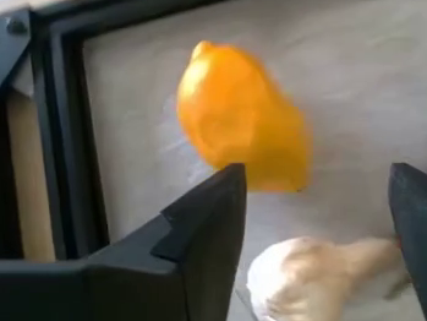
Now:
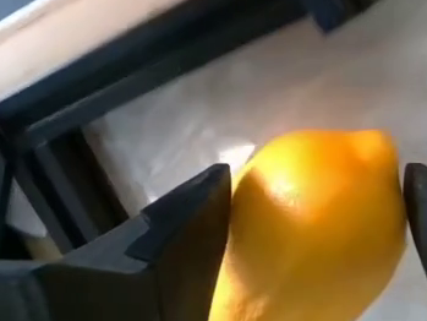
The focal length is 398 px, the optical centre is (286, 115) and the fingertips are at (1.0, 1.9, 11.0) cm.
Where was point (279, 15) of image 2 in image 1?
out of view
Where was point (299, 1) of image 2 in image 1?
out of view
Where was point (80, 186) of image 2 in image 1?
[67, 70]
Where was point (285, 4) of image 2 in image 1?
out of view
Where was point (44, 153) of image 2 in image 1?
[55, 42]
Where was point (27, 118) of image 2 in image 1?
[55, 18]
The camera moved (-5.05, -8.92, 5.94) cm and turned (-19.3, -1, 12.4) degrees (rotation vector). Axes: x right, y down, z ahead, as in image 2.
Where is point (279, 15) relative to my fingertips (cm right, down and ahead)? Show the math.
Match in image 1: out of view, so can't triangulate
Estimated depth ≈ 10.7 cm
Right of the camera = (x - centre x) * depth / focal length = (279 - 286) * 10.7 / 398 = -0.2 cm
Down from the camera = (y - centre y) * depth / focal length = (15 - 115) * 10.7 / 398 = -2.7 cm
Offset = (right, down, depth) - fingertips = (-0.2, -2.7, 10.7) - (1.0, 1.9, 11.0) = (-1.2, -4.6, -0.3) cm
Is that point where the fingertips would close? no
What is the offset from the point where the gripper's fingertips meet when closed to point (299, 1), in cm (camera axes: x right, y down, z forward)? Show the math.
Match in image 1: out of view, so can't triangulate
Estimated depth ≈ 10.4 cm
Right of the camera = (x - centre x) * depth / focal length = (299 - 286) * 10.4 / 398 = 0.3 cm
Down from the camera = (y - centre y) * depth / focal length = (1 - 115) * 10.4 / 398 = -3.0 cm
Offset = (right, down, depth) - fingertips = (0.3, -3.0, 10.4) - (1.0, 1.9, 11.0) = (-0.7, -4.9, -0.6) cm
Is that point where the fingertips would close? no
